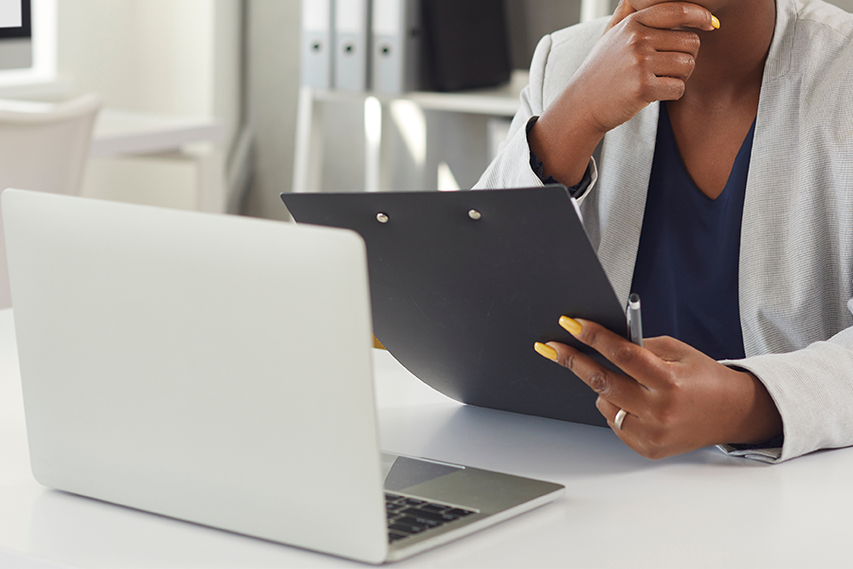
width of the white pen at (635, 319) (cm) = 1.0
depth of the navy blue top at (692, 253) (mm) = 1679
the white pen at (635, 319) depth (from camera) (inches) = 44.8
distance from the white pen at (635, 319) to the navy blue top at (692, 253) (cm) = 55.9
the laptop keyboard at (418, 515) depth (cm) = 108.3
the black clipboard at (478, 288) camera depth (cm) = 120.6
